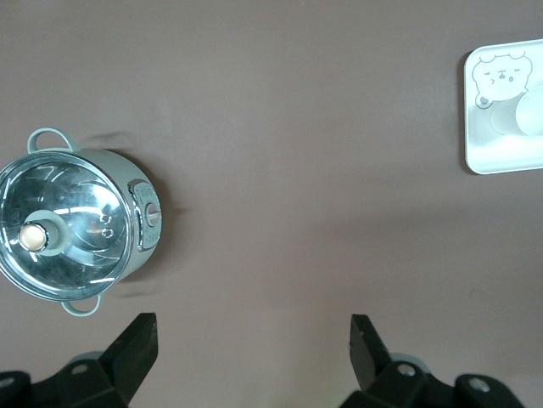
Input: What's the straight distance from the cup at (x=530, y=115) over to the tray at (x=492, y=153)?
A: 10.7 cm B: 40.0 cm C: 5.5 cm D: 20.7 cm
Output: A
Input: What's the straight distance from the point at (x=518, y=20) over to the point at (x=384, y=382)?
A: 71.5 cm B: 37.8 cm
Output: A
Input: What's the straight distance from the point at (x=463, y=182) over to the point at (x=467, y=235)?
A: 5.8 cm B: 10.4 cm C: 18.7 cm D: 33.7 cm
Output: B
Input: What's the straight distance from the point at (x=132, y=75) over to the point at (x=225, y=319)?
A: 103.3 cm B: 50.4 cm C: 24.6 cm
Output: B
